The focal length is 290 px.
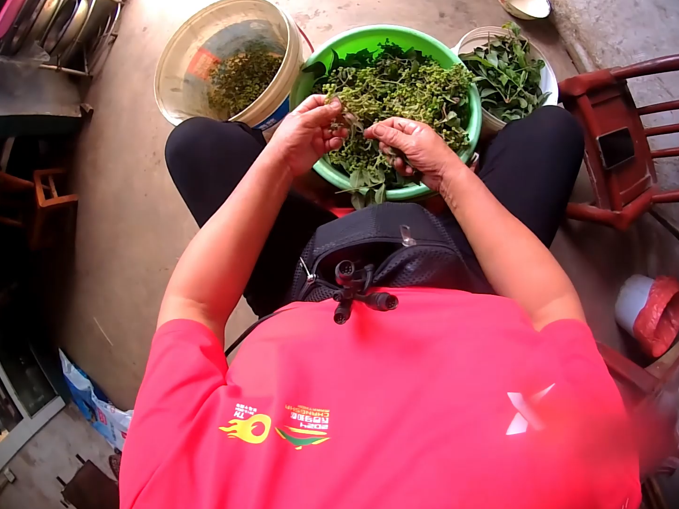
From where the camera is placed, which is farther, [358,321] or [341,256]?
[341,256]

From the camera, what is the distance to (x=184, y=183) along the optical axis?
35.8 cm

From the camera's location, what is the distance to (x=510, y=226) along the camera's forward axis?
30.7cm

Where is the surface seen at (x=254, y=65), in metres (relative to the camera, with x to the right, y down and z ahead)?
(-0.218, -0.482, 0.597)

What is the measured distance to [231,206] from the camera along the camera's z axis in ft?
1.052

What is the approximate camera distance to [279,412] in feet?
0.509

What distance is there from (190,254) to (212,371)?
145mm

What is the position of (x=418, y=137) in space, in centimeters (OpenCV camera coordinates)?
(10.1, -15.0, 33.9)

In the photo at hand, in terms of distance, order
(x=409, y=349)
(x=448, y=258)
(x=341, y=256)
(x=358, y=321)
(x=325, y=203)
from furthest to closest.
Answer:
(x=325, y=203) → (x=341, y=256) → (x=448, y=258) → (x=358, y=321) → (x=409, y=349)

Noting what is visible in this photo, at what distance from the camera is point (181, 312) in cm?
27.5

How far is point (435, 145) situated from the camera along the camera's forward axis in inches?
13.30

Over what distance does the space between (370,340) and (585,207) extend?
0.749 meters

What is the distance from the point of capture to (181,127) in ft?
1.163

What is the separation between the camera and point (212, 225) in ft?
1.012

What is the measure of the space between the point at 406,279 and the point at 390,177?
0.965ft

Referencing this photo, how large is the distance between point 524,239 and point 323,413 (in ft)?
0.956

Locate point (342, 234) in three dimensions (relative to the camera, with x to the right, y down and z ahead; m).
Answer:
(0.003, -0.022, 0.313)

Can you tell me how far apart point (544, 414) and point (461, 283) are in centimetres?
15.7

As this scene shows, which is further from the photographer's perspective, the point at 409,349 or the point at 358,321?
the point at 358,321

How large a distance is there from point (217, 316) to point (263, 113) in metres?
0.363

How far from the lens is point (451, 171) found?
0.336 metres

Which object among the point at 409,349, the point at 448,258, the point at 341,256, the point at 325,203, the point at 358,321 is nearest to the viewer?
the point at 409,349
